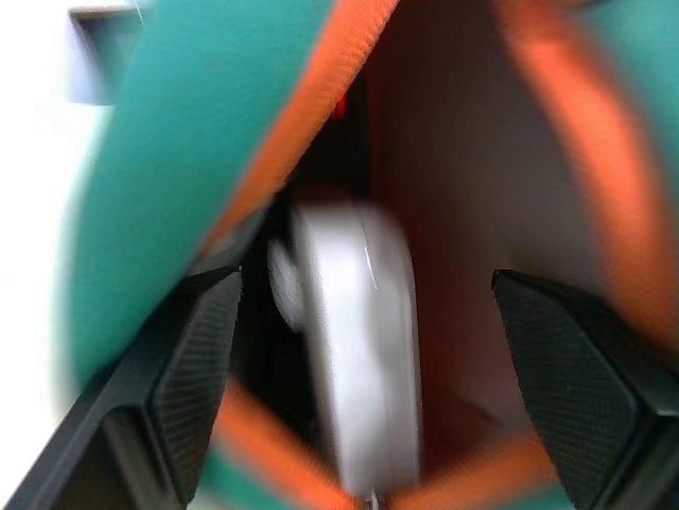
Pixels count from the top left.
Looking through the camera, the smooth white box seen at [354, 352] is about 4.4 in away.
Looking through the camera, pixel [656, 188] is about 2.5 in away.
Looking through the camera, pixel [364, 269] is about 4.4 in away.
